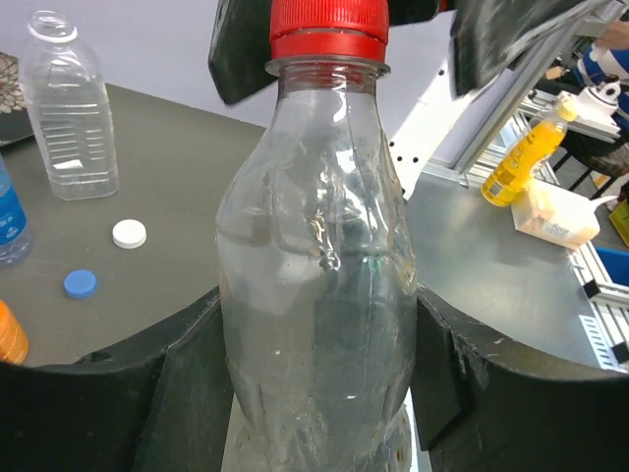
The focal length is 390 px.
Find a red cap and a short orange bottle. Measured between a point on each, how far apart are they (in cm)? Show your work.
Red cap: at (307, 27), depth ≈ 8.5 cm
Short orange bottle: at (14, 341), depth ≈ 35.7 cm
Offset in the image plane ≈ 31.9 cm
Depth offset = 35.7 - 8.5 = 27.2 cm
Straight-line distance = √(offset in the image plane² + depth offset²) = √(31.9² + 27.2²) = 41.9 cm
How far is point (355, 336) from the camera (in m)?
0.09
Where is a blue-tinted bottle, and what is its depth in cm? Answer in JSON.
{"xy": [16, 245], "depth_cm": 42.3}
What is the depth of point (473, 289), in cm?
63.3
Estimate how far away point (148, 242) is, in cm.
51.3
